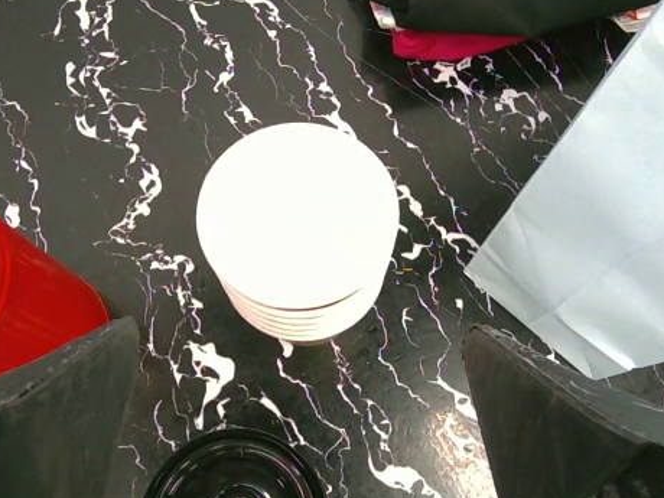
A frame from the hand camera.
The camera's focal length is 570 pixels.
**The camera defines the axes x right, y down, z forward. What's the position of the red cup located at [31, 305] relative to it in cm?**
(-14.1, 2.0, 28.2)

